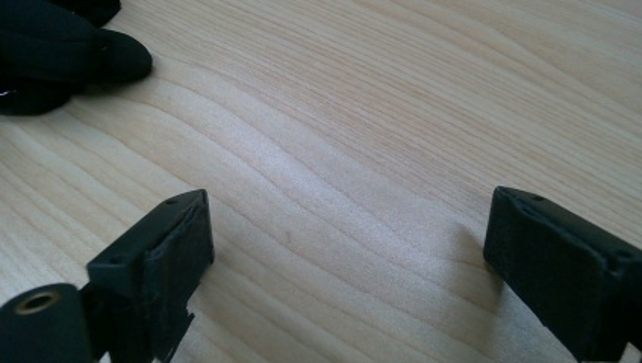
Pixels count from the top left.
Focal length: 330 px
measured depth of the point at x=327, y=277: 10 centimeters
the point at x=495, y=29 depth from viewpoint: 15 centimeters
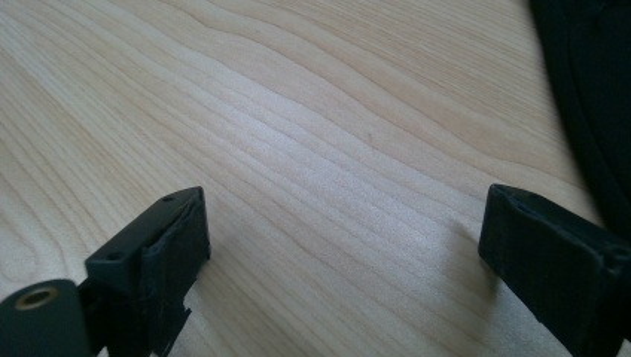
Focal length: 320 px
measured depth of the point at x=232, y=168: 11 centimeters
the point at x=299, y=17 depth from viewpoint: 15 centimeters
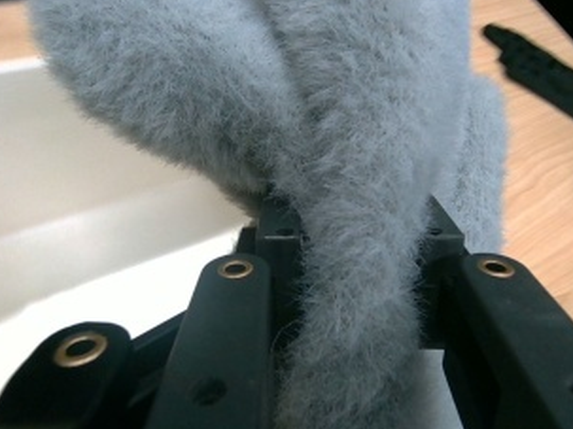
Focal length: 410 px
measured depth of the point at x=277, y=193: 10 centimeters
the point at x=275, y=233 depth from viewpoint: 9 centimeters
